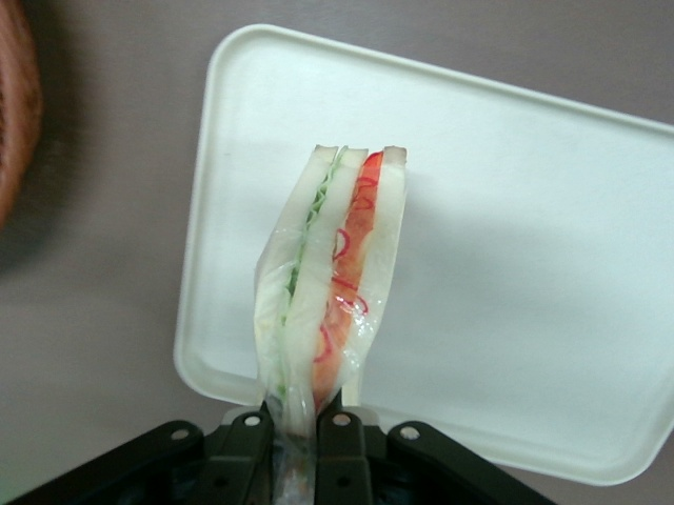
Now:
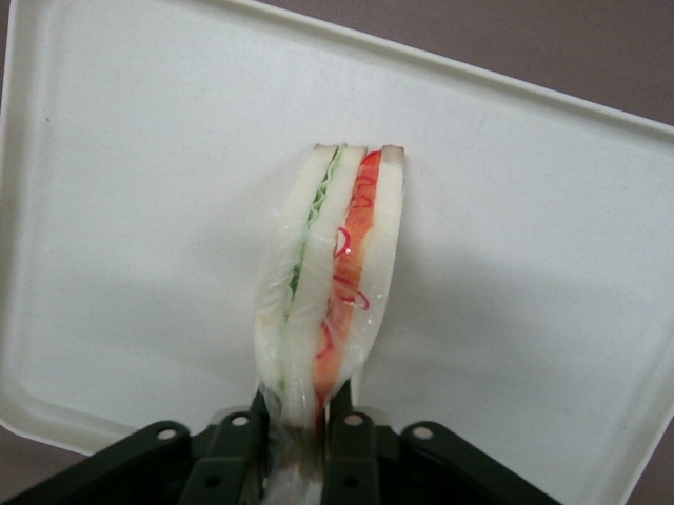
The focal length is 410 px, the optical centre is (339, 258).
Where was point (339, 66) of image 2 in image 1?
[466, 104]
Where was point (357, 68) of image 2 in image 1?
[481, 105]
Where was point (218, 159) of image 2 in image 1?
hidden
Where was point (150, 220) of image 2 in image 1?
hidden
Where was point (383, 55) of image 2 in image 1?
[503, 94]
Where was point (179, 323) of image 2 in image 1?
hidden
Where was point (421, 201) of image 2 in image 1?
[527, 207]
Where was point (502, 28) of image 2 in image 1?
[599, 69]
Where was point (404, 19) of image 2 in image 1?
[521, 65]
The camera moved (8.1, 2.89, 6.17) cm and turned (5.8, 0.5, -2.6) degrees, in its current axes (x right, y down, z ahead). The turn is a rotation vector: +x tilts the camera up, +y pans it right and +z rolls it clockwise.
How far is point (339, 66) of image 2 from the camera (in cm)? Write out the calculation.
In image 1: (466, 104)
Lens distortion: small
Without the rotation = (466, 104) rotated by (-5.8, -0.5, 2.6) degrees = (464, 156)
Parallax in x = 464 − 339 = 125 px
Pixels from centre = 464 − 339 = 125 px
Depth = (focal length × move right − pixels from centre × move ahead) ÷ parallax = (410 × 8.1 − 125 × 6.17) ÷ 125 = (3321 − 771.25) ÷ 125 = 2549.75 ÷ 125 = 20.4 cm
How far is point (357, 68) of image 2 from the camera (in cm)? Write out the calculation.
In image 1: (481, 105)
Lens distortion: small
Without the rotation = (481, 105) rotated by (-5.8, -0.5, 2.6) degrees = (478, 157)
Parallax in x = 478 − 357 = 121 px
Pixels from centre = 478 − 339 = 139 px
Depth = (focal length × move right − pixels from centre × move ahead) ÷ parallax = (410 × 8.1 − 139 × 6.17) ÷ 121 = (3321 − 857.63) ÷ 121 = 2463.37 ÷ 121 = 20.4 cm
